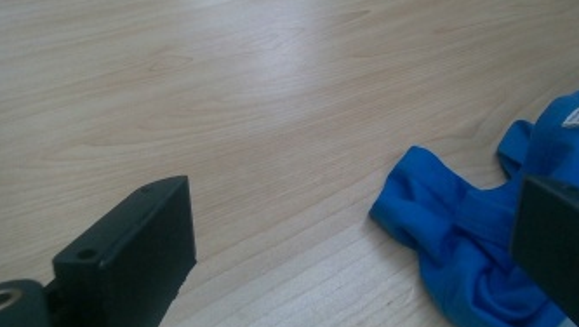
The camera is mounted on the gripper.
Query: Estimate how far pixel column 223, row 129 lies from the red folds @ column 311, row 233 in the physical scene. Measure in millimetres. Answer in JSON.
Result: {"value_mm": null}
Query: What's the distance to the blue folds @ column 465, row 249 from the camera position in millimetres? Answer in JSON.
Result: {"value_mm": 167}
